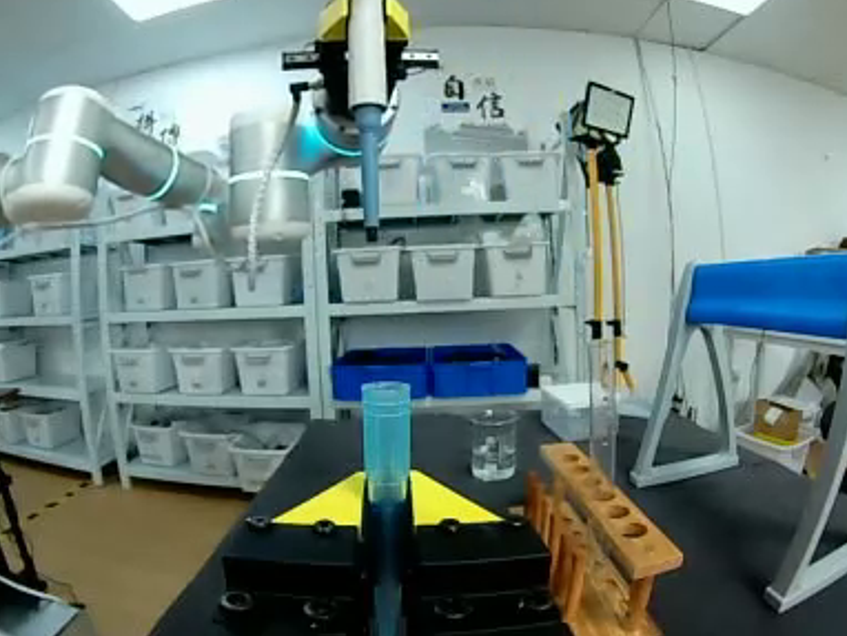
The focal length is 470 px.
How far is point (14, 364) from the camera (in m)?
2.325
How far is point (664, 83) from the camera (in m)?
2.434
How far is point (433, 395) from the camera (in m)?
2.027
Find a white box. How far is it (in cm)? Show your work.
Position in the image: (369, 271)
Opposite edges: (340, 273), (398, 273)
Span in pixels = 398 - 340 = 58 px
True span ≈ 24.6 cm
Distance from the camera = focal length × true span / span in pixels = 470 × 24.6 / 58 = 199.3 cm
